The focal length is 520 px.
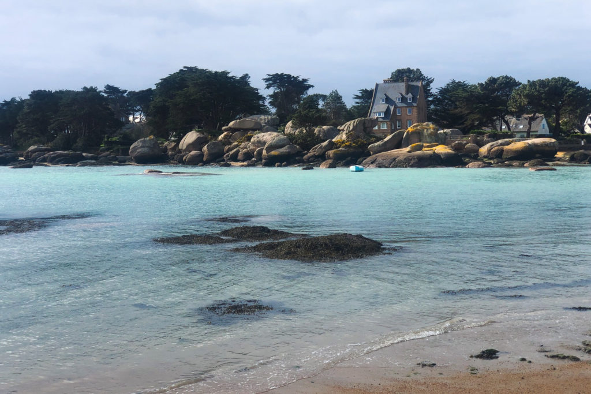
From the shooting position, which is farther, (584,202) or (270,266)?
(584,202)

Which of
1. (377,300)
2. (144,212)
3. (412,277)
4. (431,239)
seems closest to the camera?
(377,300)

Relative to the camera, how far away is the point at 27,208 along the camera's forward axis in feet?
76.9

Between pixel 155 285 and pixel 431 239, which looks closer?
pixel 155 285

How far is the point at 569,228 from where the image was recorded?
603 inches

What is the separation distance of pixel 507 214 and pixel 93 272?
1468 cm

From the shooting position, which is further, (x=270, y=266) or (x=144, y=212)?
(x=144, y=212)

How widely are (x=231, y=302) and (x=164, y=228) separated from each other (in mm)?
9222

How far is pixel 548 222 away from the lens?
55.2ft

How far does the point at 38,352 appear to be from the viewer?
241 inches

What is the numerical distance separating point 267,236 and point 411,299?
21.6ft

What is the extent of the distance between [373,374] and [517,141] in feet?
184

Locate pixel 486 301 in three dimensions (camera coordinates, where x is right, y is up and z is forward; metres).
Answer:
(2.90, -1.58, 7.80)

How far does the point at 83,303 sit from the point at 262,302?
2851mm

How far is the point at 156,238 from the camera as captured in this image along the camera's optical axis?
1452cm

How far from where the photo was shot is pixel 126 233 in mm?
15492

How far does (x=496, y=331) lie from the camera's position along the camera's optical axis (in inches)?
250

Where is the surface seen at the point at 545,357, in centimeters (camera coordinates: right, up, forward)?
(261, -168, 539)

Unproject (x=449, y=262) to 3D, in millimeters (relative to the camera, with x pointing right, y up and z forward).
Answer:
(3228, -1376, 10773)

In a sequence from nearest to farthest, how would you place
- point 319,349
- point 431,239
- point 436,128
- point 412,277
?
point 319,349 < point 412,277 < point 431,239 < point 436,128

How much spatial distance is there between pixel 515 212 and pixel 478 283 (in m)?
11.9

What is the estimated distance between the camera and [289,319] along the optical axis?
23.5 ft

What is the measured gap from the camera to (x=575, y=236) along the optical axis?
45.1ft
